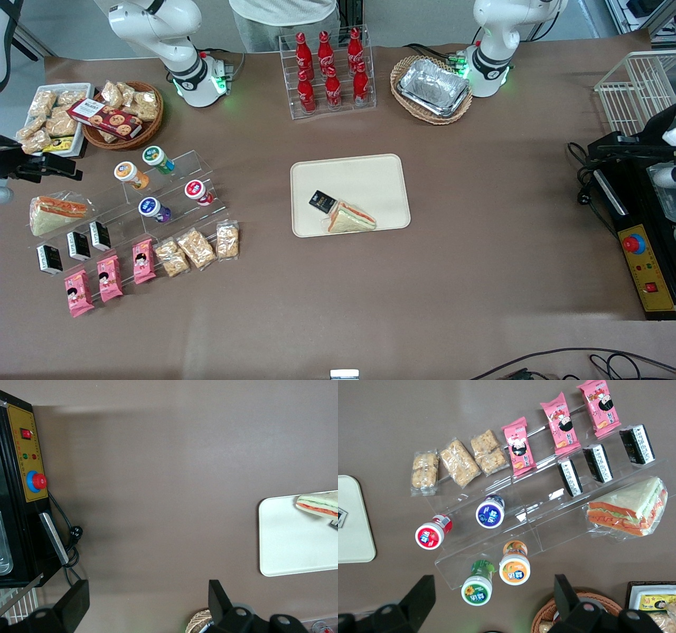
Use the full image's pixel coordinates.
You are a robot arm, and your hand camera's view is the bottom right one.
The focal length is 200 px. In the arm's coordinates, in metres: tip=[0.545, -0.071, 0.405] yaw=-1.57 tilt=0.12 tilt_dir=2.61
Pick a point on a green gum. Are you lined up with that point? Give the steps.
Green gum: at (477, 588)
Going straight down, the gripper lands at: (515, 491)
Error right in the image: about -0.064 m
Error up in the image: about -0.140 m
Image right, in the arm's axes = (cos(yaw), sin(yaw)) = (cos(-1.57), sin(-1.57)) = (0.001, -1.000)
Image up, in the arm's axes = (-sin(yaw), cos(yaw)) = (1.000, 0.001)
Move = error right * image right + error up * image up = -0.064 * (0.001, -1.000) + (-0.140) * (1.000, 0.001) = (-0.140, 0.064) m
Target = tip + move = (0.545, -0.071) + (-0.140, 0.064) = (0.405, -0.007) m
Length of the move = sqrt((-0.140)^2 + 0.064^2) = 0.154 m
Lined up (within 0.02 m)? 0.154 >= 0.02, so no
